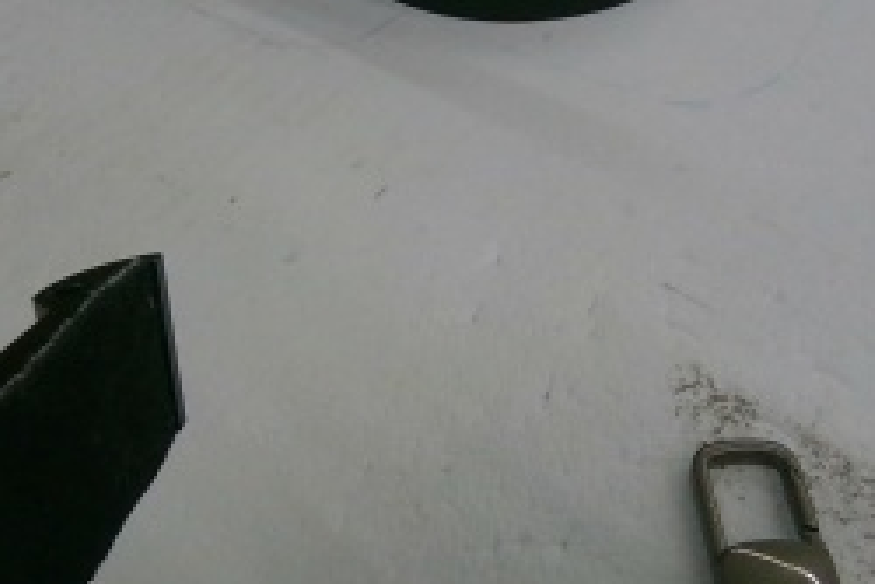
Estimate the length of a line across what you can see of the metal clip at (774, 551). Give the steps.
Actual size ≈ 2.1 cm
Edge pixels: (716, 565), (822, 541)
Apparent size = sqrt((822 - 716)^2 + (565 - 541)^2) = 109 px
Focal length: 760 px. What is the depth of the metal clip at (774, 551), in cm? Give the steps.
Depth = focal length * actual size / apparent size = 760 * 2.1 / 109 = 14.6 cm
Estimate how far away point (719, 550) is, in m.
0.142
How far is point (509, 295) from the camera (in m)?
0.191
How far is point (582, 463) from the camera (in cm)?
16.0
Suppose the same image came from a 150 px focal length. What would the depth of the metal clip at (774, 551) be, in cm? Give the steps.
Depth = focal length * actual size / apparent size = 150 * 2.1 / 109 = 2.9 cm
